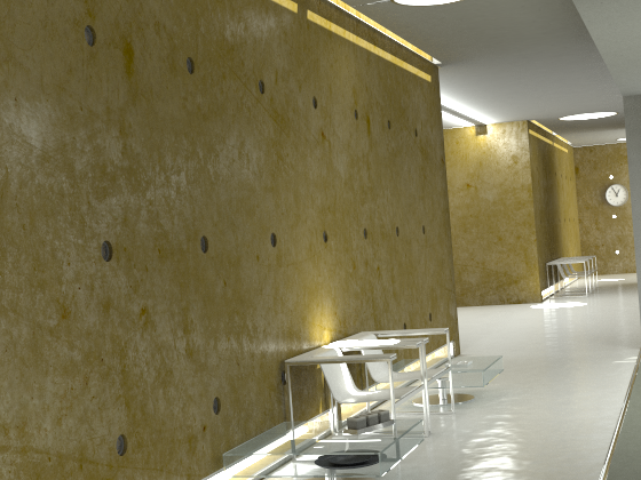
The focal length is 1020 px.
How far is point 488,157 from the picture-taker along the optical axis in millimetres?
18312

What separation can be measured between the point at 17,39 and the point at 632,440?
441 centimetres

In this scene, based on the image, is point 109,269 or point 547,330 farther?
point 547,330

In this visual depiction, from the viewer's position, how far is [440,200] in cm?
1116

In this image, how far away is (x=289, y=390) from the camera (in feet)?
21.5

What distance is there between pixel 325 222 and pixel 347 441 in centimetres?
233

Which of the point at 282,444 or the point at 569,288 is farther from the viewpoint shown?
the point at 569,288

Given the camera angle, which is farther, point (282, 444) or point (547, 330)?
point (547, 330)

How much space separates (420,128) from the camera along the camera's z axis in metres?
10.6

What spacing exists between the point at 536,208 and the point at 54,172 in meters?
14.9

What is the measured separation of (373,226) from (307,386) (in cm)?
214

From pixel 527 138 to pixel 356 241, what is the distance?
10.5 metres

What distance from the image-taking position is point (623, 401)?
25.4 feet

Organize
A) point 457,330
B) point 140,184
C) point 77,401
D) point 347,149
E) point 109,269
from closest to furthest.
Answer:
1. point 77,401
2. point 109,269
3. point 140,184
4. point 347,149
5. point 457,330

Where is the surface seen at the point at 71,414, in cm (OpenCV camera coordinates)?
(-106, 74, 438)

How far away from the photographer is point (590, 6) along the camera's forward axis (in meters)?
6.01

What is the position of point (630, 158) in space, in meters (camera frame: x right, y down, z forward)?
(3.28, -0.87, 10.63)

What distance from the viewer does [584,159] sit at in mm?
25433

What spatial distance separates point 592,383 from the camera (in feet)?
28.7

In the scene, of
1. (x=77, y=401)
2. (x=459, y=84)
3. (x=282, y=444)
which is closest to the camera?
(x=77, y=401)

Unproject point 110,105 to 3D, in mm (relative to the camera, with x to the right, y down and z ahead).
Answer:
(-994, -638, 4858)

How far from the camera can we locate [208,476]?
219 inches

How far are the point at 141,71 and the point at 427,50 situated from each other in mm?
5789
